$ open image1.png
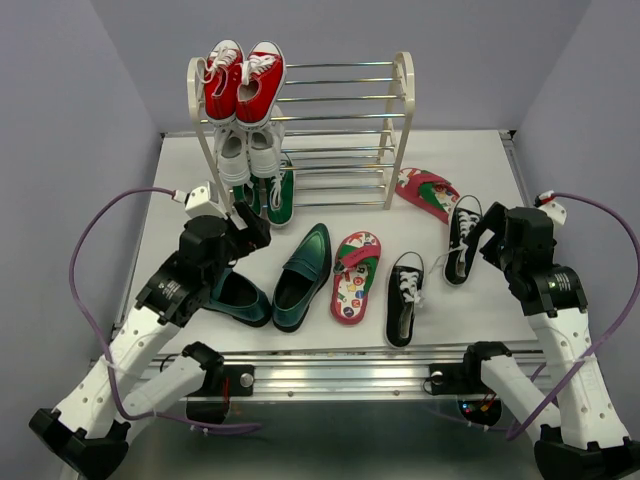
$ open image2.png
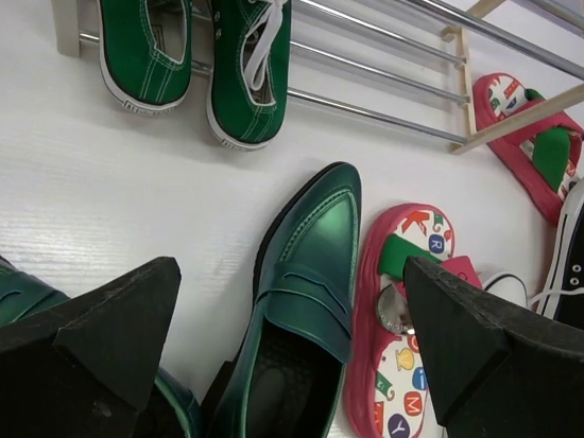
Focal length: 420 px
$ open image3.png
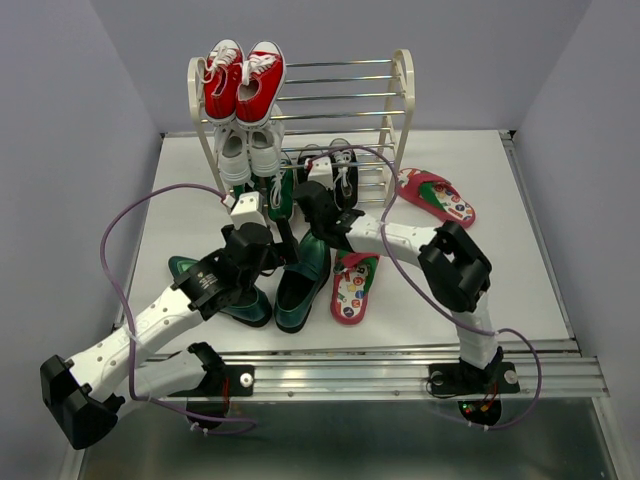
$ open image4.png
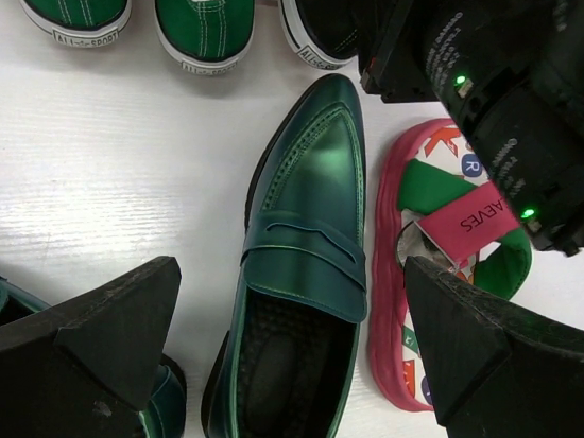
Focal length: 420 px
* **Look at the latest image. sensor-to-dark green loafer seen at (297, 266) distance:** 0.255 metres
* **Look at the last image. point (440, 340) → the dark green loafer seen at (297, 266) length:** 0.147 metres
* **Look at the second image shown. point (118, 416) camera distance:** 0.104 metres
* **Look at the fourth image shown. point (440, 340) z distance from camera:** 0.113 metres
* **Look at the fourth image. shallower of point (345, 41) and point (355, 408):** Point (345, 41)
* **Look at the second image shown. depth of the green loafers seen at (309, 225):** 0.371 metres
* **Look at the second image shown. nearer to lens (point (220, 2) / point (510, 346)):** Point (510, 346)
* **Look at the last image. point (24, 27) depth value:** 0.308 metres
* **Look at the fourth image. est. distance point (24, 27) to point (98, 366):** 0.314 metres
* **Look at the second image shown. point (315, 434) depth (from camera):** 0.327 metres
